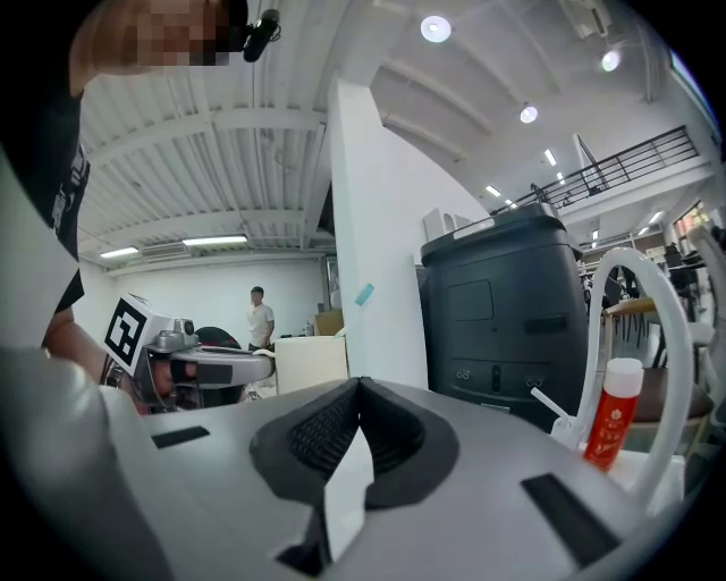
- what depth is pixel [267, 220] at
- 98.1 in
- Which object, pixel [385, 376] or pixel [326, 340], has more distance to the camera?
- pixel [385, 376]
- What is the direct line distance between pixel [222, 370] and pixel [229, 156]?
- 91.0 in
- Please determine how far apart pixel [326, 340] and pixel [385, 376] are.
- 16.5 in
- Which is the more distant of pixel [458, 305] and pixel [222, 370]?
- pixel [458, 305]
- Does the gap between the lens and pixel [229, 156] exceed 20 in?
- yep
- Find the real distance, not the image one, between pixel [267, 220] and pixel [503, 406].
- 129.7 in
